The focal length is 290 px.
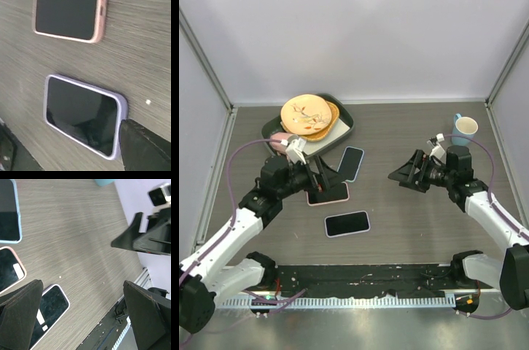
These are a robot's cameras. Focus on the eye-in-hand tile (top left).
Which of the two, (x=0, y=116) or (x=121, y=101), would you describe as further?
(x=0, y=116)

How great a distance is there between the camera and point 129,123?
13.7 centimetres

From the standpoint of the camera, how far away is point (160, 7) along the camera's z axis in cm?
28.5

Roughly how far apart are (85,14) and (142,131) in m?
0.252

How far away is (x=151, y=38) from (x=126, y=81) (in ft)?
0.179

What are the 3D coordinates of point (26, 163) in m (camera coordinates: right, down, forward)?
(-0.106, 0.138, 0.512)

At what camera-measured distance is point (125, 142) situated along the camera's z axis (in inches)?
5.54

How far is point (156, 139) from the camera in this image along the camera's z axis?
0.112 m

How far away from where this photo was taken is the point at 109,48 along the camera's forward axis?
13.36 inches

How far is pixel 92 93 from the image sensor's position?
35.2 cm

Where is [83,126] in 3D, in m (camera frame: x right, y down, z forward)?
(-0.003, 0.051, 0.366)

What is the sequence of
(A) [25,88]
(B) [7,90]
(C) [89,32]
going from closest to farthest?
(C) [89,32] < (A) [25,88] < (B) [7,90]

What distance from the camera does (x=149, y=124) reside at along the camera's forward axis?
0.989ft

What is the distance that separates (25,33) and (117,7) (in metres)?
0.219

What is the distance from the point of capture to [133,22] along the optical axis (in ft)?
1.022

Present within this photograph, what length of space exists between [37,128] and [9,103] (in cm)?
11.1

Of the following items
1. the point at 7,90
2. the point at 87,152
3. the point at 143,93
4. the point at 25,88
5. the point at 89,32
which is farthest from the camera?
the point at 7,90

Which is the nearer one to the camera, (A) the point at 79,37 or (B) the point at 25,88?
(A) the point at 79,37

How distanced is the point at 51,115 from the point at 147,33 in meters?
0.195

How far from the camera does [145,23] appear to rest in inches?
11.76

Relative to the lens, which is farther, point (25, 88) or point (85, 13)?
point (25, 88)

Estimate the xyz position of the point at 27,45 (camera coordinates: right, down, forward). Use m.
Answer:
(-0.098, -0.068, 0.489)

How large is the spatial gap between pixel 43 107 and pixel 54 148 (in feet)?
0.207
